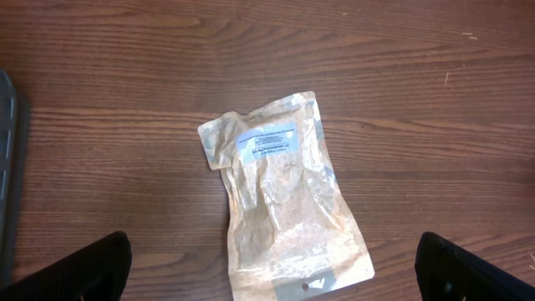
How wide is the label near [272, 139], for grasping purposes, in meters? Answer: 0.032 m.
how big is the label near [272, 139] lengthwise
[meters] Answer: 0.073 m.
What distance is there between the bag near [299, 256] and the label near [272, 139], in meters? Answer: 0.133 m.
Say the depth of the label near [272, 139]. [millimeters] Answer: 308 mm.
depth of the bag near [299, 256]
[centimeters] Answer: 29.7 cm.
